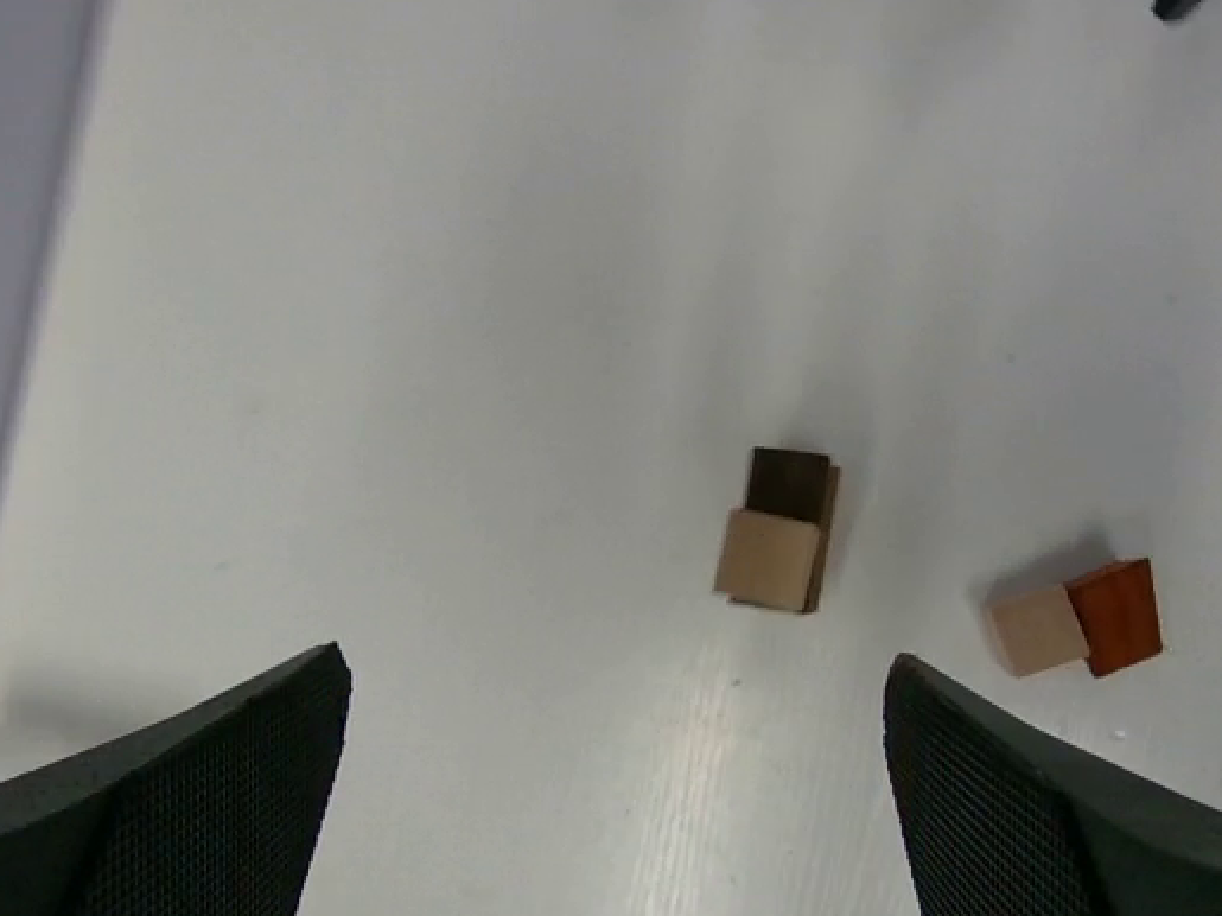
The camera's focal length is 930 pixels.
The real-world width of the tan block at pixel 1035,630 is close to 3.4 centimeters.
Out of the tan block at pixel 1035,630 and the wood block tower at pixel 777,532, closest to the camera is the wood block tower.
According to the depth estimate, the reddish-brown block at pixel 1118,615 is 36.8 centimeters from the camera.
